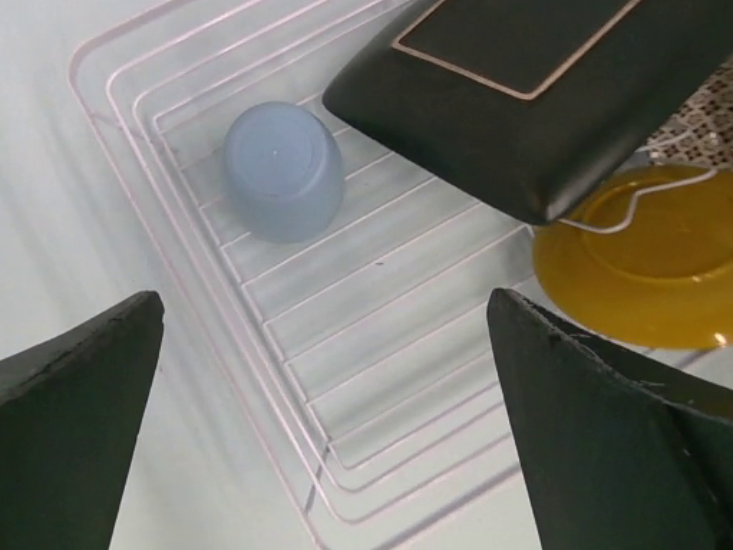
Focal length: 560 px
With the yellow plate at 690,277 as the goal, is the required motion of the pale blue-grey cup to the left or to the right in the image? right
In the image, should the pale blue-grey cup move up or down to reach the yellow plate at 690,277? down
